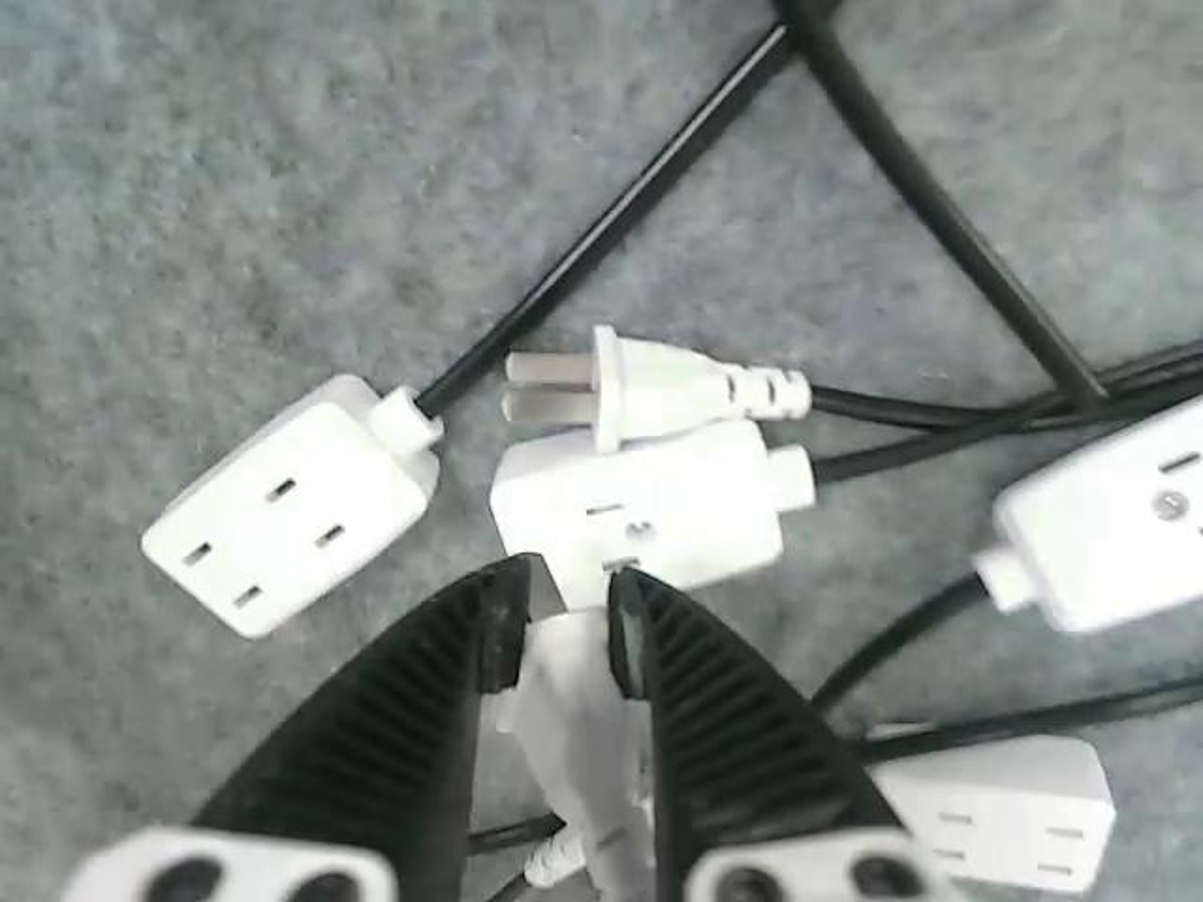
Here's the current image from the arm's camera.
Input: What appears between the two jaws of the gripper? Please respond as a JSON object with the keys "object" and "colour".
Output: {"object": "plug-like item", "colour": "white"}
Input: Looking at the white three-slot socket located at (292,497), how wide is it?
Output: 3.0 cm
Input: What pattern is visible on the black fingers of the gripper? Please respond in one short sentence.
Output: The black fingers bear a series of parallel ridges.
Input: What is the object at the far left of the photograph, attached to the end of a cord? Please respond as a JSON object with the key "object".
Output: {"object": "white extension cord outlet"}
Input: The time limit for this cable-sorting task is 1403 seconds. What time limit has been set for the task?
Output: 1403 seconds
